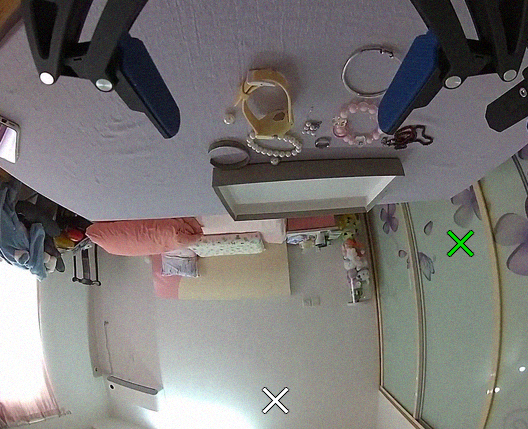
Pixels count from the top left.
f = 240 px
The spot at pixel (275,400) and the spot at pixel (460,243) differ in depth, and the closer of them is the spot at pixel (460,243).
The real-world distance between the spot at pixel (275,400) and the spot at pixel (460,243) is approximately 2.3 m.
